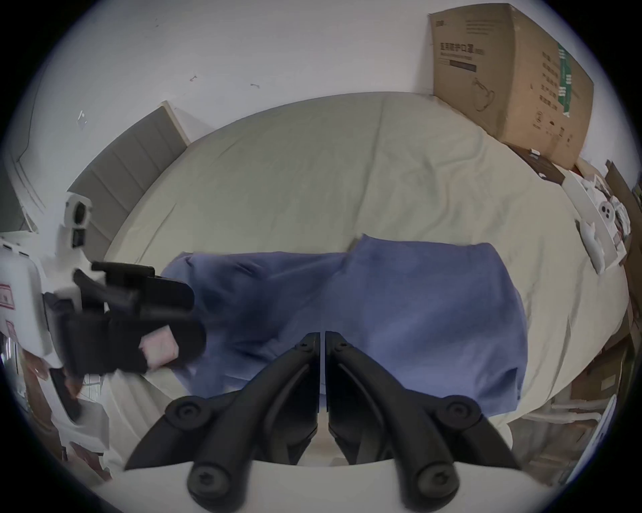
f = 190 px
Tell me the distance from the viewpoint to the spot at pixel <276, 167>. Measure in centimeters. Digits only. 36.4
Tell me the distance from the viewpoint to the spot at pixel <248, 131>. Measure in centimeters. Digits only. 60.1
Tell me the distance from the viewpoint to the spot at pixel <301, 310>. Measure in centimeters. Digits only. 16.8
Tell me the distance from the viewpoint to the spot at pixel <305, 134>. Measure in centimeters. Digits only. 44.3
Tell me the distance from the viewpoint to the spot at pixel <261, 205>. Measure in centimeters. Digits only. 30.0
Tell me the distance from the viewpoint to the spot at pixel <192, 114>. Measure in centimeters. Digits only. 77.6
